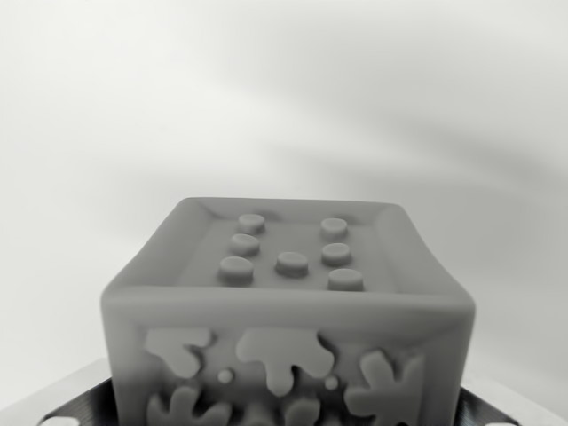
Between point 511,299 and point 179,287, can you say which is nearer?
point 179,287

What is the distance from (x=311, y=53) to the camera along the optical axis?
0.21 meters

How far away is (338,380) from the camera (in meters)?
0.07

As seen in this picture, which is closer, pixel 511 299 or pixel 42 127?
pixel 42 127

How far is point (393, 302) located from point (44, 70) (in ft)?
0.68

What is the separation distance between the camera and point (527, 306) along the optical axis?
0.789 ft

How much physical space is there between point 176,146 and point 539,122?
174mm

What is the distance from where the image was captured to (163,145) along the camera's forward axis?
8.59 inches

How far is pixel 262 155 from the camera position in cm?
22.0

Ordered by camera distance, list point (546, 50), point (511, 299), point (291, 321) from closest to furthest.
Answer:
1. point (291, 321)
2. point (546, 50)
3. point (511, 299)

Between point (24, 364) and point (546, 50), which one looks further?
point (24, 364)

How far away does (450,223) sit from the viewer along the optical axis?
22.8cm

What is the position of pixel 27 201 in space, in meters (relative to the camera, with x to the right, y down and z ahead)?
(-0.131, -0.006, 0.226)

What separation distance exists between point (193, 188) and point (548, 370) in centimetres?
21.8

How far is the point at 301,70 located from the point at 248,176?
56mm

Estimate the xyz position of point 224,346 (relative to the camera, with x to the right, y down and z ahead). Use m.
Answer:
(-0.011, 0.021, 0.072)

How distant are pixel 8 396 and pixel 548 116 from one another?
1.057 feet

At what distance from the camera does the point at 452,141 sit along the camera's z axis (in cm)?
21.7

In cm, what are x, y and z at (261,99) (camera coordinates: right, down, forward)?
(-1.4, -5.4, 21.3)

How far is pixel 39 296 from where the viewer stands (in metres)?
0.24

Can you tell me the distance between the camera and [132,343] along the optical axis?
72 millimetres

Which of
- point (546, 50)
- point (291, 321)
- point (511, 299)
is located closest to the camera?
point (291, 321)

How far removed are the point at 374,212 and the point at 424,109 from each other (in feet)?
0.41
